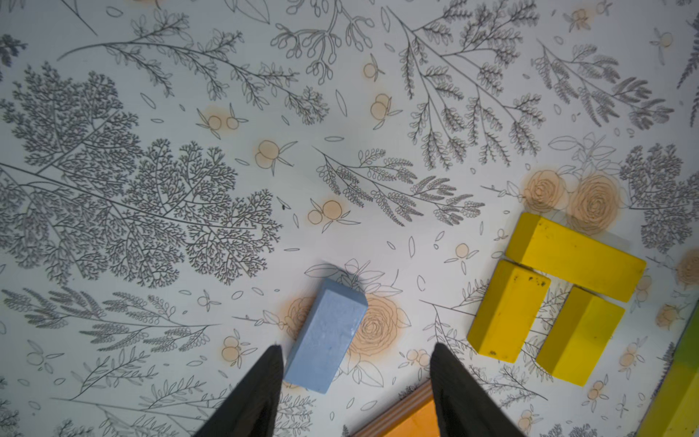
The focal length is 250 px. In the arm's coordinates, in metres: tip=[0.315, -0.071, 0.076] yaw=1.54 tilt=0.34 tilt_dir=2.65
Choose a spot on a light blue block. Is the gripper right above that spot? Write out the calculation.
Light blue block: at (327, 334)
Spot straight below the gripper: (339, 295)
Gap right in the picture ≈ -0.007 m
Gap up in the picture ≈ -0.023 m
Picture right, in the arm's axes = (cos(yaw), sin(yaw)) = (cos(1.54), sin(1.54)) = (0.031, 1.000)
Picture up, in the arm's axes = (-sin(yaw), cos(yaw)) = (-1.000, 0.031)
Move = gap right × picture right + gap up × picture up = -0.007 × (0.031, 1.000) + (-0.023) × (-1.000, 0.031) = (0.023, -0.008) m
Target = tip + move = (0.315, -0.071) + (0.023, -0.008) = (0.338, -0.079) m
Length of the move = √(0.023² + (-0.008)²) = 0.024 m
Lined up (within 0.02 m)? 0.024 ≥ 0.02, so no
